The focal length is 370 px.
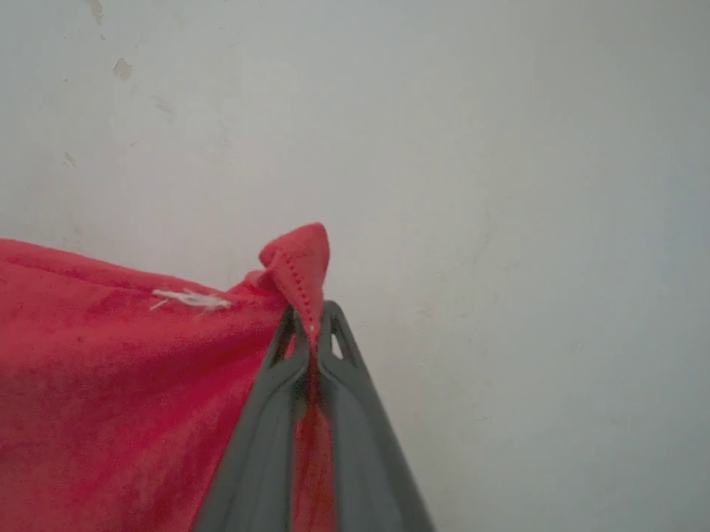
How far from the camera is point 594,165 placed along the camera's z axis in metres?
0.315

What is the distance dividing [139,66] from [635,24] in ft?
1.310

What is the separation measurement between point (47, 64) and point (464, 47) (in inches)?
14.44

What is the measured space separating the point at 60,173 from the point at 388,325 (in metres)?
0.347

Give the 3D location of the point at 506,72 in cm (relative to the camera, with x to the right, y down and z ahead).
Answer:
(11.7, -15.0, 30.8)

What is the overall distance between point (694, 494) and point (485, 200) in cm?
39.1

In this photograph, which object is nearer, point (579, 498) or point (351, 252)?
point (351, 252)

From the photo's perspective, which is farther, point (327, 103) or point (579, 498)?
point (579, 498)

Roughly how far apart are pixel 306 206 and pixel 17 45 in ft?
1.018

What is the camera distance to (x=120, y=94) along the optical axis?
1.054 feet

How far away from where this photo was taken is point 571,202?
0.320 metres

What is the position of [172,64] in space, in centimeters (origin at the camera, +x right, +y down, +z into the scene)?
(-15.8, -17.5, 31.6)

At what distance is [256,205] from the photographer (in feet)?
1.085

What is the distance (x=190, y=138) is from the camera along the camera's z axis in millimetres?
324

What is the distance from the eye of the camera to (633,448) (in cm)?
37.7

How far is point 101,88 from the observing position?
32.1 centimetres

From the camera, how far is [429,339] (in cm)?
34.9

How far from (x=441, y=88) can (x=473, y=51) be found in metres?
0.035

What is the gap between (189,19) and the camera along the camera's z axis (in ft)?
1.018

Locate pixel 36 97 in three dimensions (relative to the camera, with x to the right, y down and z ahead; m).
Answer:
(-0.298, -0.160, 0.323)
